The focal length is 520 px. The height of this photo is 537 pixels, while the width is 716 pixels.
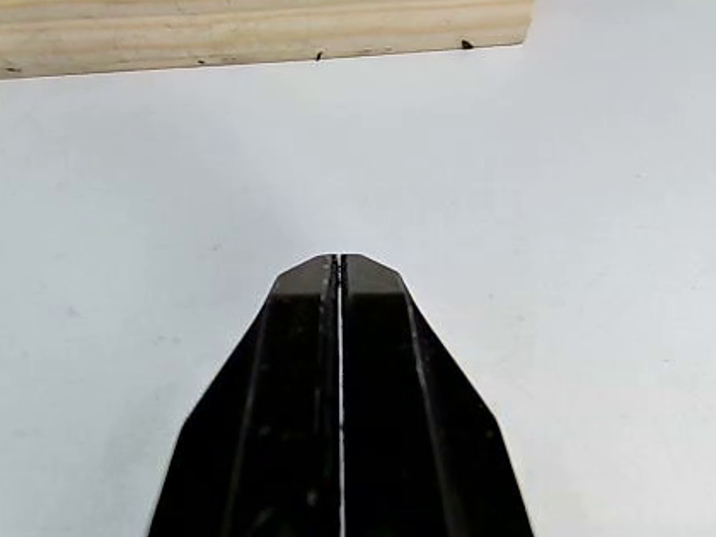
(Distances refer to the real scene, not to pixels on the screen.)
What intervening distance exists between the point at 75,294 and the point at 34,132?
0.192 ft

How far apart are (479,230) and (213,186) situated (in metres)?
0.07

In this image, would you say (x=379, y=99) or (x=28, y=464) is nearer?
(x=28, y=464)

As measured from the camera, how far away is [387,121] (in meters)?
0.16

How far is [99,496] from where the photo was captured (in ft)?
0.35

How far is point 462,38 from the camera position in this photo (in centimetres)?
17.9

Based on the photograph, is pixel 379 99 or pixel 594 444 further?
pixel 379 99

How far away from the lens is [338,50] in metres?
0.17

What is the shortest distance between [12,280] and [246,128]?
0.07m

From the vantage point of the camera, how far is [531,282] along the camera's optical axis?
0.453 feet

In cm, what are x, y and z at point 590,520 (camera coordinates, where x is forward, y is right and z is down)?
(11.1, 4.8, 5.2)

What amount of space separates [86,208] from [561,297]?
0.421 feet

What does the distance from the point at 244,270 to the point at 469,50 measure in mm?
113

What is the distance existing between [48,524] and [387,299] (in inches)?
3.33

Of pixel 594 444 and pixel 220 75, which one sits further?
pixel 220 75

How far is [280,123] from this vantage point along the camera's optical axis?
15.6cm

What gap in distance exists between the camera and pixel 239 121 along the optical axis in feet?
0.51

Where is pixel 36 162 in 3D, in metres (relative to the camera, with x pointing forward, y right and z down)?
(0.143, -0.092, -0.030)

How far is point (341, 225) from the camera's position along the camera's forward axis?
140 millimetres

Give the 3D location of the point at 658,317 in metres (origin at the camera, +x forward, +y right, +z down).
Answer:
(0.136, 0.076, 0.012)

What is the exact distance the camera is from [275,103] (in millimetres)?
161
